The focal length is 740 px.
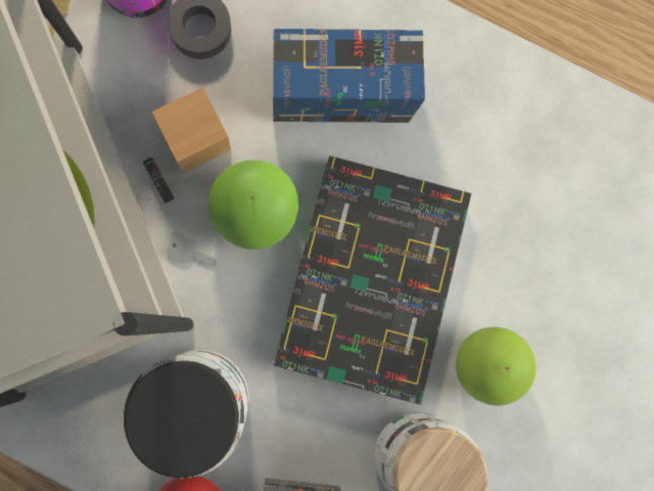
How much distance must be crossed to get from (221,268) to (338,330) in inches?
4.89

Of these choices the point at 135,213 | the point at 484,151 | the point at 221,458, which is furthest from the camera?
the point at 484,151

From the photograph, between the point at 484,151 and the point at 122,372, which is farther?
the point at 484,151

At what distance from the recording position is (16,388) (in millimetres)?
646

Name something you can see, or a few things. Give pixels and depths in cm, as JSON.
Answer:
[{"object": "book", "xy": [373, 280], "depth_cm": 67.7}, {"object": "key", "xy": [187, 251], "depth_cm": 68.5}, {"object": "box", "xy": [347, 75], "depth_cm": 64.1}]

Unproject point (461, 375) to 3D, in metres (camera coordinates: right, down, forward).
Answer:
(0.118, 0.114, 0.656)

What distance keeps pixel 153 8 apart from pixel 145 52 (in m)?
0.042

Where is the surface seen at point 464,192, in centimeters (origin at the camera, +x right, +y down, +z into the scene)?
(12.7, -4.9, 69.2)

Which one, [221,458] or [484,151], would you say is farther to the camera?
[484,151]

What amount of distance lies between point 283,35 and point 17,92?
29.5 cm

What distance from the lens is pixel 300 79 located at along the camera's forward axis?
25.10 inches

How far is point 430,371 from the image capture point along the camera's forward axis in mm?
695

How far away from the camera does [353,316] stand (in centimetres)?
67.2

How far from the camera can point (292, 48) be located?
640mm

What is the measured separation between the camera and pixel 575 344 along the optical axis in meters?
0.708

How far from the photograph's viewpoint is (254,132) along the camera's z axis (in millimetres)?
706

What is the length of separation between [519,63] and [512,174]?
110mm

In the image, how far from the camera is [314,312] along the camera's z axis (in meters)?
0.670
